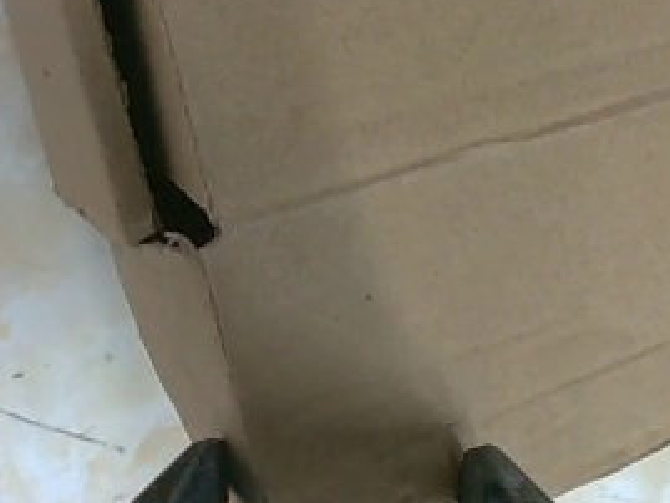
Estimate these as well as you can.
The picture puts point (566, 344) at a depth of 6.0 in.
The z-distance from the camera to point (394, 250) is 5.1 in.
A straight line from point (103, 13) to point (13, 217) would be 3.3 in long.
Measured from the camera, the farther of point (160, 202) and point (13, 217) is point (13, 217).
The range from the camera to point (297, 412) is 5.1 in.
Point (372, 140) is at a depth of 4.9 in.
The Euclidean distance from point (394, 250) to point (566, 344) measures 1.5 in.
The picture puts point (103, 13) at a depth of 4.8 in.
